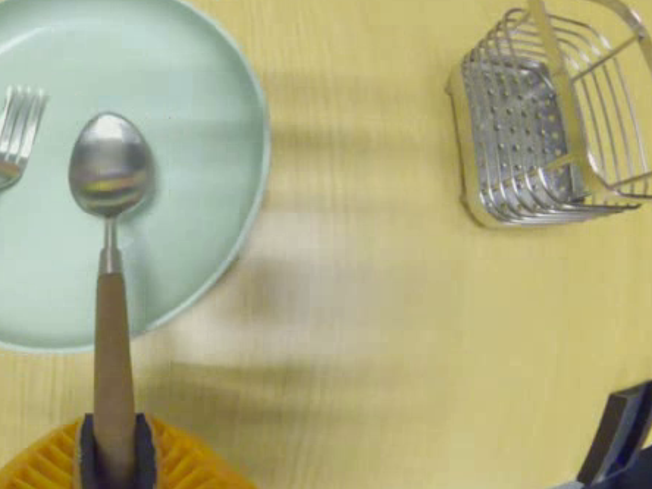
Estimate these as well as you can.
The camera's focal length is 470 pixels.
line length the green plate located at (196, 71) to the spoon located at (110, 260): 12 centimeters.
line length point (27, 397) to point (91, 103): 18 centimeters.
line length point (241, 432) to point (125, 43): 23 centimeters.
